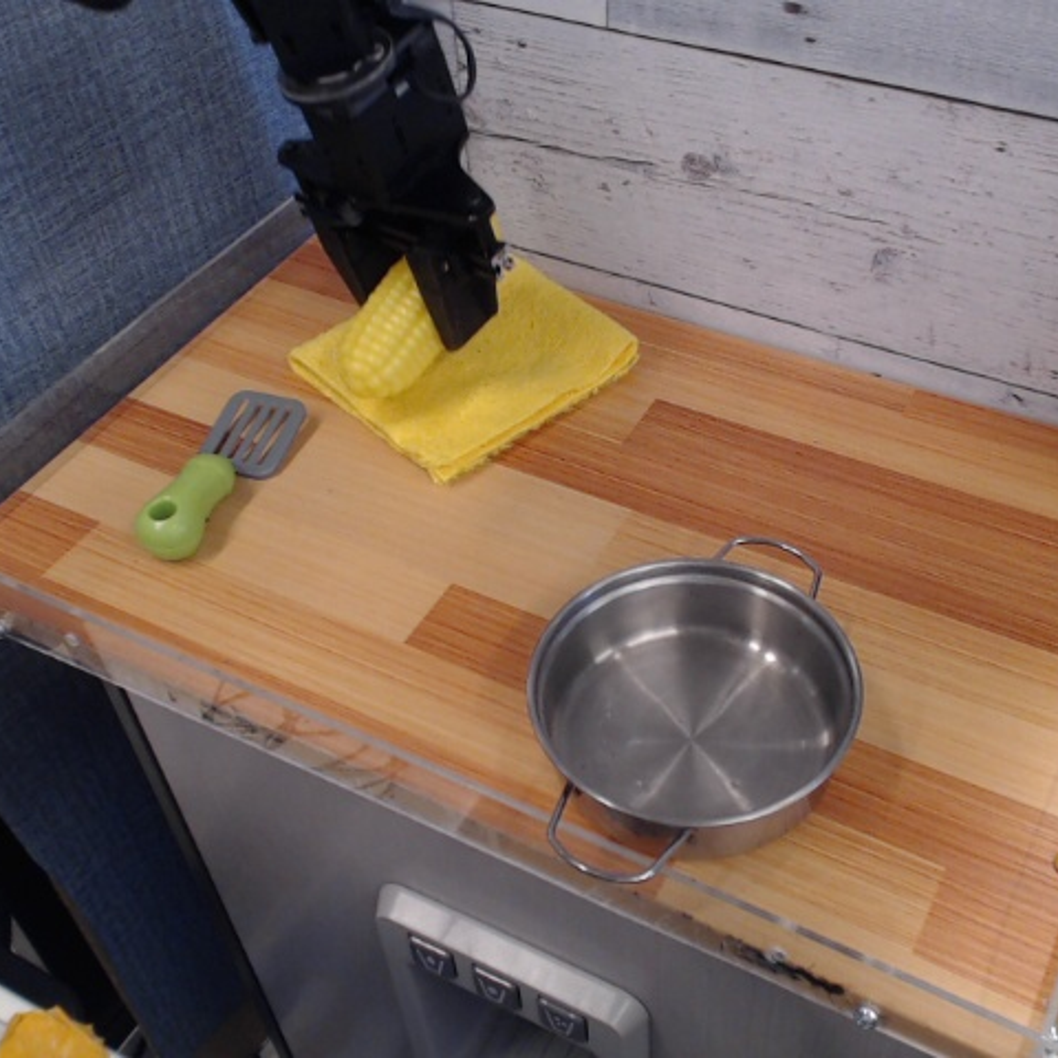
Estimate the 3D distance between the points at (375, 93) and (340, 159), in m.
0.030
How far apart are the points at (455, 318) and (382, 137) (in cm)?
6.9
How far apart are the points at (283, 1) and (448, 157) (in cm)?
8.0
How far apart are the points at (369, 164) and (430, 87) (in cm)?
3.5
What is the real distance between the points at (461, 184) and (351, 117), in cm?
4.3
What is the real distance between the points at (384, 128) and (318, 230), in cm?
6.5
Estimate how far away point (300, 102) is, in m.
0.430
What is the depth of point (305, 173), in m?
0.485
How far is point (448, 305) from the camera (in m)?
0.479
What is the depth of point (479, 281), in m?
0.497
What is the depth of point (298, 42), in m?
0.421
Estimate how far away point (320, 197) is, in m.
0.495
